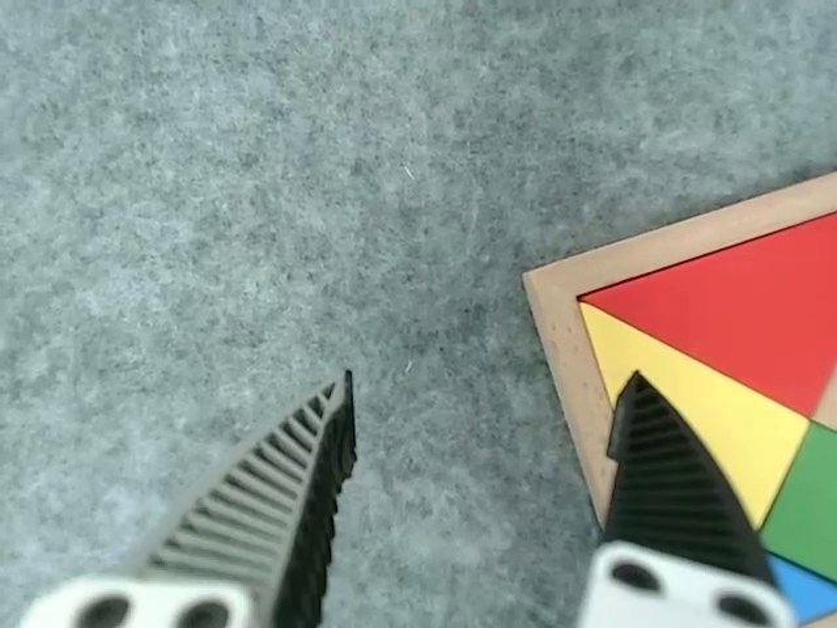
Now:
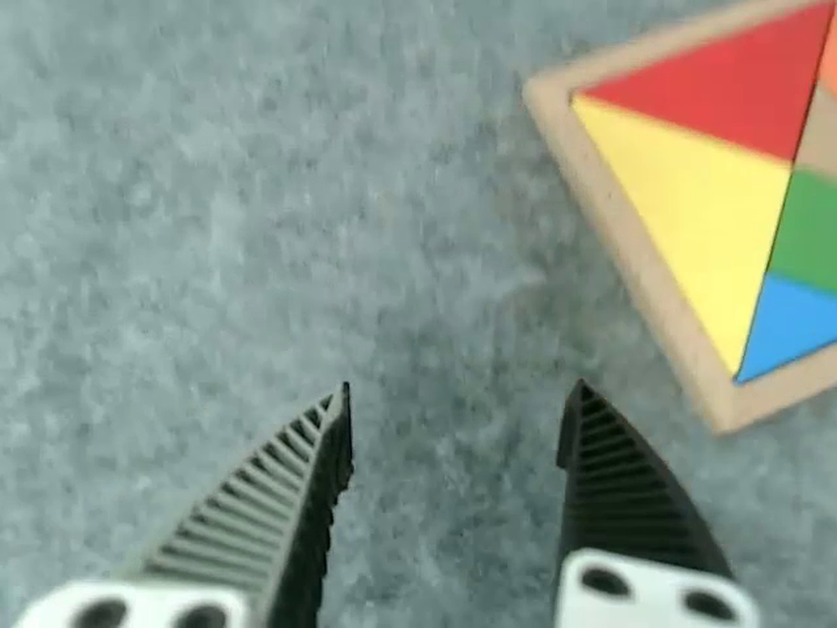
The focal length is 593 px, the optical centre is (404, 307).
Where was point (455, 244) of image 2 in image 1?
[411, 465]
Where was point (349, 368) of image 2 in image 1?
hidden
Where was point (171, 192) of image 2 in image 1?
[82, 372]
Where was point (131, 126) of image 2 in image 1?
[32, 276]
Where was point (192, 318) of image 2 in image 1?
[104, 530]
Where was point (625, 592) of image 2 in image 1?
on the gripper
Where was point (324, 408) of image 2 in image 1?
on the gripper
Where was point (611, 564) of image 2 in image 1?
on the gripper
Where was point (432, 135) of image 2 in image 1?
[400, 327]
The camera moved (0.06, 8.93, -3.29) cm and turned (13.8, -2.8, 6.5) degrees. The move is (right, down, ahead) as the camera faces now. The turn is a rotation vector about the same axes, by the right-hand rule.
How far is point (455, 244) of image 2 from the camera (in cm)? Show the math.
Match in image 1: (411, 465)
Lens distortion: small
Corrected for the turn = (411, 465) rotated by (-13.8, 2.8, -6.5) degrees = (471, 628)
Parallax in y = 628 - 244 = 384 px
Pixels from centre = 628 - 307 = 321 px
Depth = (focal length · move down - pixels from centre · move ahead) / parallax = (593 · 8.93 - 321 · (-3.29)) / 384 = (5295.49 - (-1056.09)) / 384 = 6351.58 / 384 = 16.5 cm
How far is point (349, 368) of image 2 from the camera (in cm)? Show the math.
Match in image 1: hidden, so can't triangulate
Depth ≈ 15.8 cm
